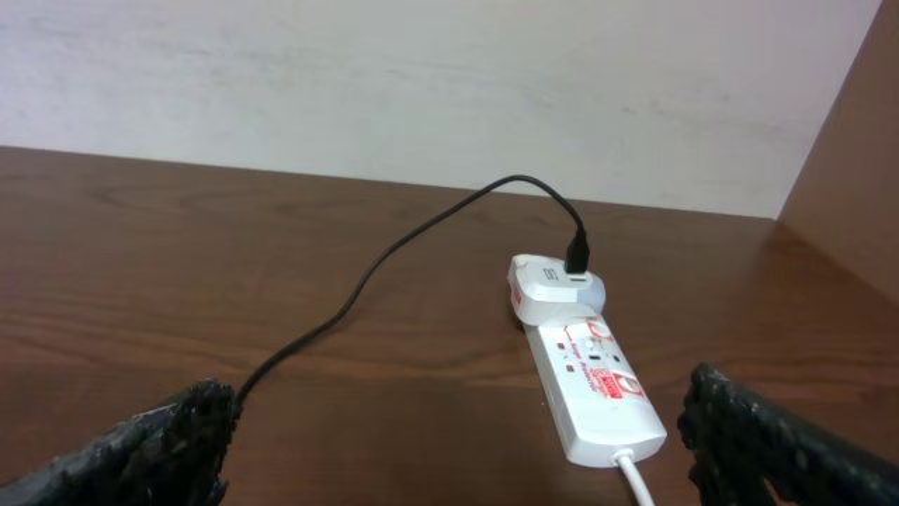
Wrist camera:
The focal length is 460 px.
### Distance from the jaw tips to the small narrow white power strip at x=610, y=427 along the approach axis? Roughly is fine.
About 5 inches.

